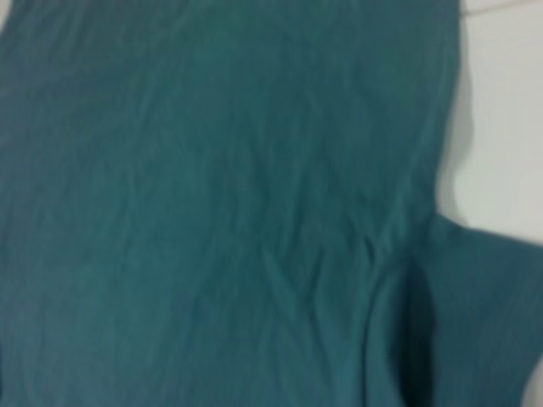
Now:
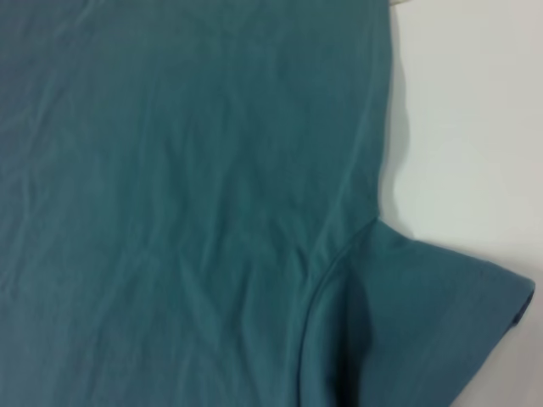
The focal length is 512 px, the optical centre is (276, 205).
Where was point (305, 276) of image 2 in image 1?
[371, 263]
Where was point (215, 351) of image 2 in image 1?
[293, 323]
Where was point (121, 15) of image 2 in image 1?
[210, 23]
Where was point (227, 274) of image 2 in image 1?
[303, 258]
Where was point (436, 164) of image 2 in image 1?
[495, 165]
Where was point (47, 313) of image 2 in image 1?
[151, 285]
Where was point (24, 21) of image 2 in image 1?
[124, 28]
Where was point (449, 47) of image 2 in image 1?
[512, 54]
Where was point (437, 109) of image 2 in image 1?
[498, 114]
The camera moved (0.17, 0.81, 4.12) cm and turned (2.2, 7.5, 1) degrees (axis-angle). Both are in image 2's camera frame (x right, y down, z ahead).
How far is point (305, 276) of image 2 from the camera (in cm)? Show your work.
Same point in image 1: (371, 263)
Lens distortion: small
Without the rotation = (371, 263) rotated by (-2.2, -7.5, -1) degrees = (304, 281)
Disparity in y = 281 − 276 = 5 px, too small to triangulate
Depth ≈ 25.7 cm
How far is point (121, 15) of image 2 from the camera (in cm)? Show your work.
Same point in image 1: (210, 23)
Lens distortion: small
Without the rotation = (210, 23) rotated by (-2.2, -7.5, -1) degrees = (139, 42)
Disparity in y = 42 − 15 = 27 px
Pixels from centre = 42 − 205 = -163 px
Depth = (focal length × move down − pixels from centre × move ahead) / disparity = (512 × 0.81 − (-163) × 4.12) / 27 = (414.72 − (-671.56)) / 27 = 1086.28 / 27 = 40.2 cm
